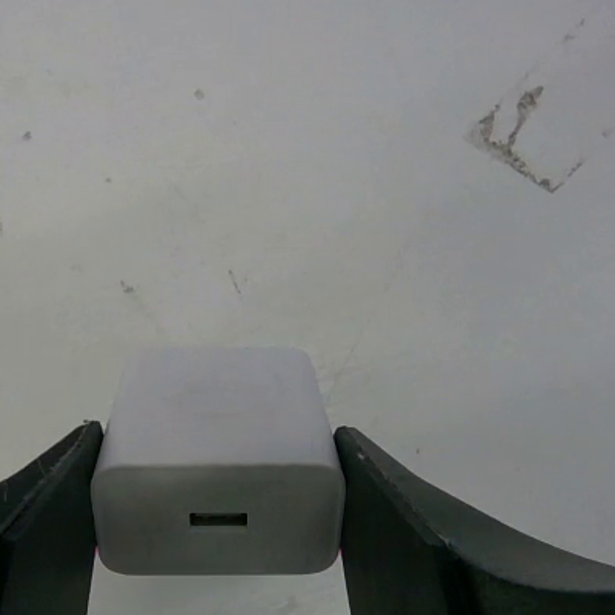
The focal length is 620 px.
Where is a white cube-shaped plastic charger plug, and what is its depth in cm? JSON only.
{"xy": [218, 481], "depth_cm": 12.9}
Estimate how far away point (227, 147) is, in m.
0.262
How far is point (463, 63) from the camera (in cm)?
27.1
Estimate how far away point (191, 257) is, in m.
0.252
